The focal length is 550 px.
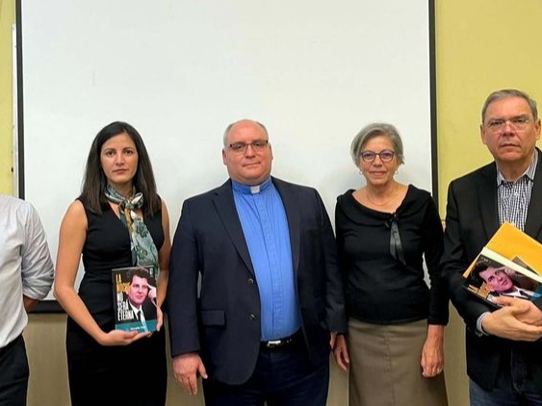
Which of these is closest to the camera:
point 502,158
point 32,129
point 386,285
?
point 502,158

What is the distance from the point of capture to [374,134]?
2094mm

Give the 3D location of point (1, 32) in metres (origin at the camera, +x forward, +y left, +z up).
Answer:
(2.42, 1.20, 0.76)

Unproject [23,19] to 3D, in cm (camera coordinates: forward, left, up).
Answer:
(239, 109, 81)

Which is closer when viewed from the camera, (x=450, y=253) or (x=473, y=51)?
(x=450, y=253)

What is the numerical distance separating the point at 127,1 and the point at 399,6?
3.95 feet

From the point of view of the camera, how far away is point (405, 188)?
216 centimetres

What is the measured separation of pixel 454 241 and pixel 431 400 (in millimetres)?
661

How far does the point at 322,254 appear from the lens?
2.03 metres

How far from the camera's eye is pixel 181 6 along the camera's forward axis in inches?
95.9

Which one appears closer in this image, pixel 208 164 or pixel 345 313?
pixel 345 313

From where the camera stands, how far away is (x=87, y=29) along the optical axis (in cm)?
241

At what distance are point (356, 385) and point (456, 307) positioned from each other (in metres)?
0.56

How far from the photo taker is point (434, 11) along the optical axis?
2.48m

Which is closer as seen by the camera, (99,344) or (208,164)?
(99,344)

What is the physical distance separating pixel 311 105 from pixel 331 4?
1.50 feet

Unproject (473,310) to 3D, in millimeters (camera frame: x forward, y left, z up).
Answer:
(1684, -609, -324)

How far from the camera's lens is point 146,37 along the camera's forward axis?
242 centimetres

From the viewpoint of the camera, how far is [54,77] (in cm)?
240

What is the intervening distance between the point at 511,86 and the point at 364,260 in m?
1.15

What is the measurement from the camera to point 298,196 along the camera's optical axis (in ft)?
6.71

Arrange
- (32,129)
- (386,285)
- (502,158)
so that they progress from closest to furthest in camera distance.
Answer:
(502,158) < (386,285) < (32,129)

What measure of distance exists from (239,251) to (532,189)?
947mm
